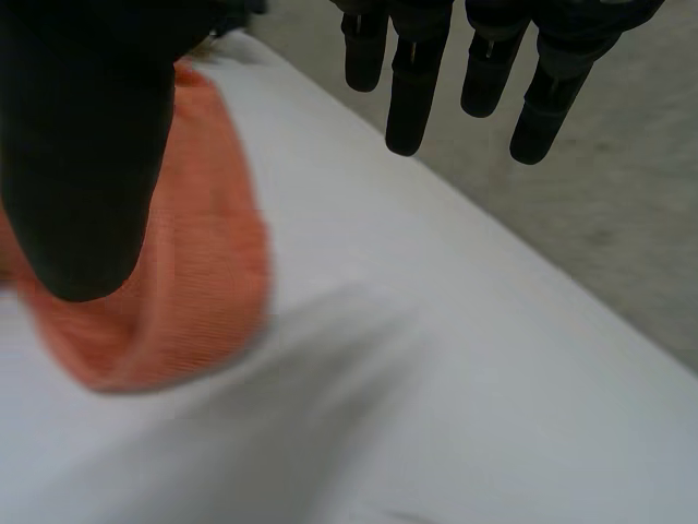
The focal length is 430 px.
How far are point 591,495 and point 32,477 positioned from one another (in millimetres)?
335

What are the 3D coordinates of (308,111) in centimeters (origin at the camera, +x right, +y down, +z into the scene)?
(-6.1, -23.9, 70.0)

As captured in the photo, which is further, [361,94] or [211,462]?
[361,94]

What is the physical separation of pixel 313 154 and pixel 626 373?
454mm

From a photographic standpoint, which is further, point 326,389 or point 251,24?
point 251,24

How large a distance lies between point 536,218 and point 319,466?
1.773ft

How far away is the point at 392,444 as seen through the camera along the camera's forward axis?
25.9cm

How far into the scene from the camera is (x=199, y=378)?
24.4 cm

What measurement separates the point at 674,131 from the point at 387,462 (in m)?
0.547

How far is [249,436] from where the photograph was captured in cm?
22.8

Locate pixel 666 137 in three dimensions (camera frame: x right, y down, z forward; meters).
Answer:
(0.402, -0.152, 0.531)

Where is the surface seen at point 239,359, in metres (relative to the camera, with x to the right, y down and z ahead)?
(-0.065, 0.062, 0.264)

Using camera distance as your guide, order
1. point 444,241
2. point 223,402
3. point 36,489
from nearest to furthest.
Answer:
point 36,489
point 223,402
point 444,241

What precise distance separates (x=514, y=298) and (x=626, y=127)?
28.4 centimetres

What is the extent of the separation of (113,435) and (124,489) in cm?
2.6

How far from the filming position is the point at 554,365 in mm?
411

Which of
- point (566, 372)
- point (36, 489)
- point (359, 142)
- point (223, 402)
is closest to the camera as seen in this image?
point (36, 489)

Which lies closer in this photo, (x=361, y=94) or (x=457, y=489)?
(x=457, y=489)

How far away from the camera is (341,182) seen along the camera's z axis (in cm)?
54.0

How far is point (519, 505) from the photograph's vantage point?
0.865ft

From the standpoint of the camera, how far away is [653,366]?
51.9 cm

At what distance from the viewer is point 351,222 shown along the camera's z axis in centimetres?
46.5

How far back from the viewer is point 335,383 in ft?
0.914
